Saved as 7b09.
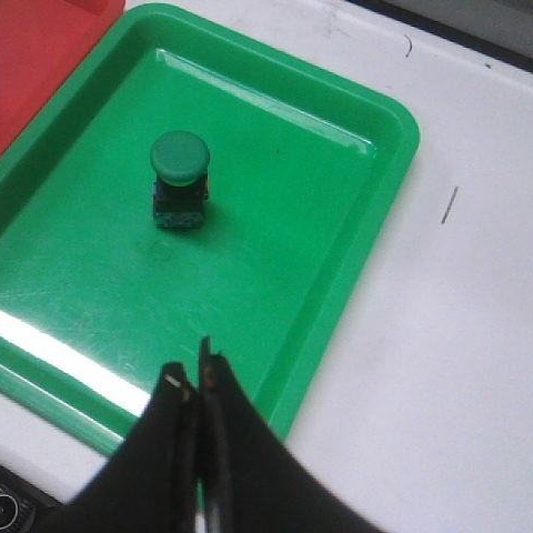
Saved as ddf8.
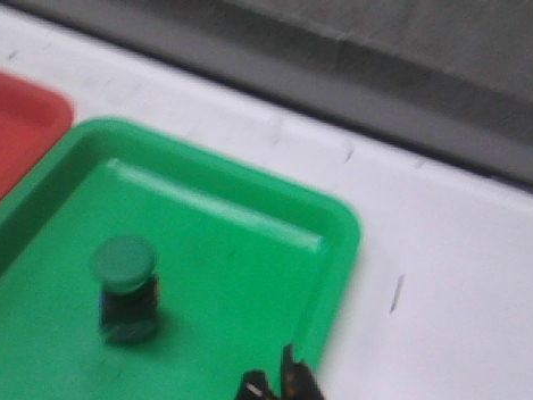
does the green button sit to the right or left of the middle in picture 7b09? left
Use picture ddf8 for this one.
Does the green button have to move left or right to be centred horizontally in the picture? right
